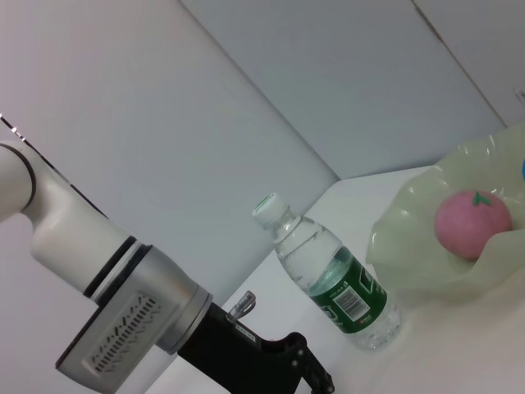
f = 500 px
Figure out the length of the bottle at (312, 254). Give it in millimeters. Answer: Approximately 180 millimeters.
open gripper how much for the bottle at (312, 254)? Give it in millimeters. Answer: My estimate is 56 millimeters.
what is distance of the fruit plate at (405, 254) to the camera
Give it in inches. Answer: Approximately 20.6 inches.
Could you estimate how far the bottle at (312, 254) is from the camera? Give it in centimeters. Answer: I'd say 45.6 centimeters.
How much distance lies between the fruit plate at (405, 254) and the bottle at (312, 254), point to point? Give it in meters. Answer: Close to 0.124 meters.
